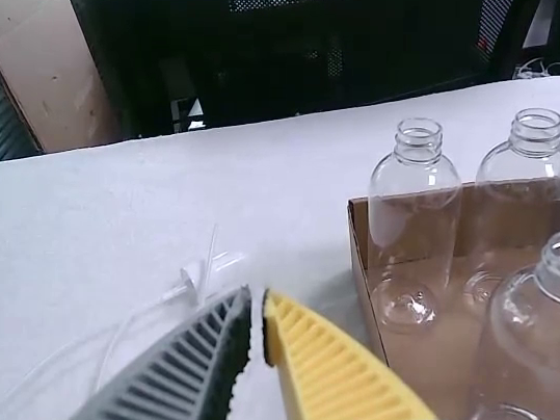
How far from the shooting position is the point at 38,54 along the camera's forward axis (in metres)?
1.165

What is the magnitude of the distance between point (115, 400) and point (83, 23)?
62.57 inches

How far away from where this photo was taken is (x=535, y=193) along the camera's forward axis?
0.668ft

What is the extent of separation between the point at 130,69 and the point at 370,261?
1.740 metres

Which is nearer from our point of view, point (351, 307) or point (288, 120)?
point (351, 307)

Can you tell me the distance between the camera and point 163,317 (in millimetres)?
291

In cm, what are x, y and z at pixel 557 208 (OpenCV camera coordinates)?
(12.5, -0.1, 21.1)

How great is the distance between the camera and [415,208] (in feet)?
0.695

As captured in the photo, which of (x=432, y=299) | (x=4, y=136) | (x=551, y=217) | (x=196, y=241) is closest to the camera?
(x=551, y=217)

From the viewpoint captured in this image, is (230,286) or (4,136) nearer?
(230,286)

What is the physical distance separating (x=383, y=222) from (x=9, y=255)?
0.288 metres

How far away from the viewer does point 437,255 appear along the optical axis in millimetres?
240

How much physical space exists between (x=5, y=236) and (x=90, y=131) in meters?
1.101

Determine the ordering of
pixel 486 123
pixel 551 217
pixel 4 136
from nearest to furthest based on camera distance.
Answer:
pixel 551 217, pixel 486 123, pixel 4 136

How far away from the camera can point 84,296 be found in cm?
31.4

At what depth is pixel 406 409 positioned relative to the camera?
0.280ft

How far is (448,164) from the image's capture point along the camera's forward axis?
217 mm

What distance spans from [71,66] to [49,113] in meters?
0.225

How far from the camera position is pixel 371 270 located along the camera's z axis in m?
0.266

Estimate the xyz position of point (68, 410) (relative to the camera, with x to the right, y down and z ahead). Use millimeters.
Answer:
(-111, 105, 251)

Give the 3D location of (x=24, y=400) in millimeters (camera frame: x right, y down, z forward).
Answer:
(-138, 103, 259)

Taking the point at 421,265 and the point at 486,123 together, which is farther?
the point at 486,123

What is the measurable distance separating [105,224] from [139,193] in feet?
0.135
